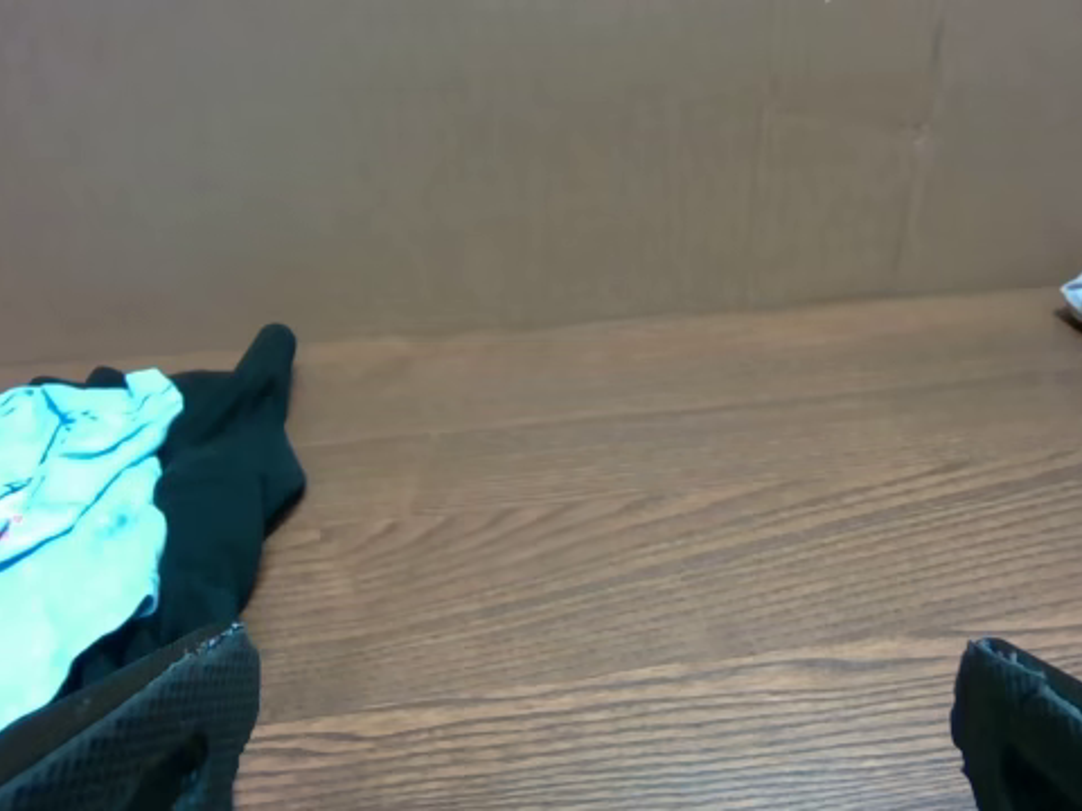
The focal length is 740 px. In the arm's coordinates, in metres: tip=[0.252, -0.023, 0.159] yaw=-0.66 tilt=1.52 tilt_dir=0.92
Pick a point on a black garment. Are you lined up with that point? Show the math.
Black garment: pixel (226, 485)
Going straight down, the gripper lands: below the picture
Error right in the picture ≈ -0.194 m
Error up in the picture ≈ 0.234 m
Picture right, in the arm's axes = (cos(yaw), sin(yaw)) = (cos(-0.66), sin(-0.66)) = (0.790, -0.613)
Picture up, in the arm's axes = (-sin(yaw), cos(yaw)) = (0.613, 0.790)
Move = error right · picture right + error up · picture up = -0.194 · (0.790, -0.613) + 0.234 · (0.613, 0.790) = (-0.010, 0.304) m
New position = tip + move = (0.252, -0.023) + (-0.010, 0.304) = (0.242, 0.281) m
Length of the move = √((-0.010)² + 0.304²) = 0.304 m
Lined up (within 0.02 m)? 0.304 ≥ 0.02, so no
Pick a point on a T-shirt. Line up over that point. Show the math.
T-shirt: pixel (23, 539)
Going straight down, the gripper lands: below the picture
Error right in the picture ≈ -0.284 m
Error up in the picture ≈ 0.206 m
Picture right, in the arm's axes = (cos(yaw), sin(yaw)) = (cos(-0.66), sin(-0.66)) = (0.790, -0.613)
Picture up, in the arm's axes = (-sin(yaw), cos(yaw)) = (0.613, 0.790)
Move = error right · picture right + error up · picture up = -0.284 · (0.790, -0.613) + 0.206 · (0.613, 0.790) = (-0.098, 0.337) m
New position = tip + move = (0.252, -0.023) + (-0.098, 0.337) = (0.154, 0.314) m
Length of the move = √((-0.098)² + 0.337²) = 0.351 m
Lined up already (within 0.02 m)? 0.351 ≥ 0.02, so no
